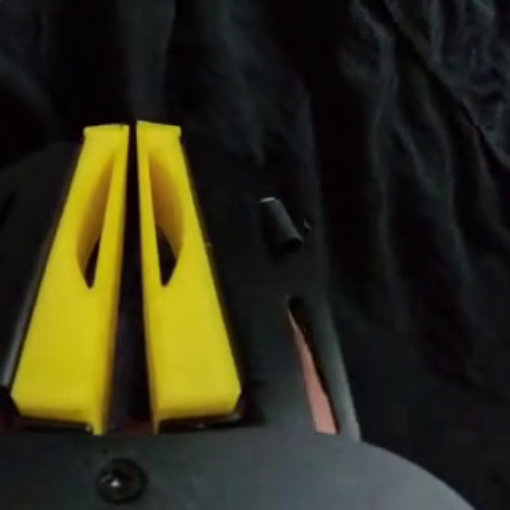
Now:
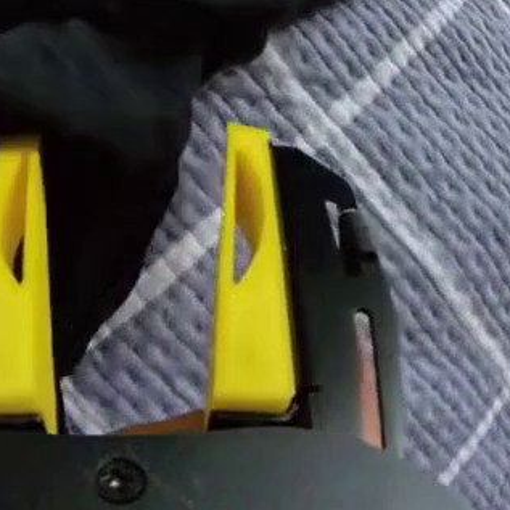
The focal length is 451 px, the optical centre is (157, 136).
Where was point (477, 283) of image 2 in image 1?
out of view
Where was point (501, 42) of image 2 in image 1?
out of view
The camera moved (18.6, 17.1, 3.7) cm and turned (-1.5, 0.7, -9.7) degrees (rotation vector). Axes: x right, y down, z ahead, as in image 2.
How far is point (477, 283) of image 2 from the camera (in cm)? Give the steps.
In image 1: out of view, so can't triangulate
Depth ≈ 17.0 cm
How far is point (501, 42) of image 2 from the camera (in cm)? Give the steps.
In image 1: out of view, so can't triangulate
Depth ≈ 20.1 cm
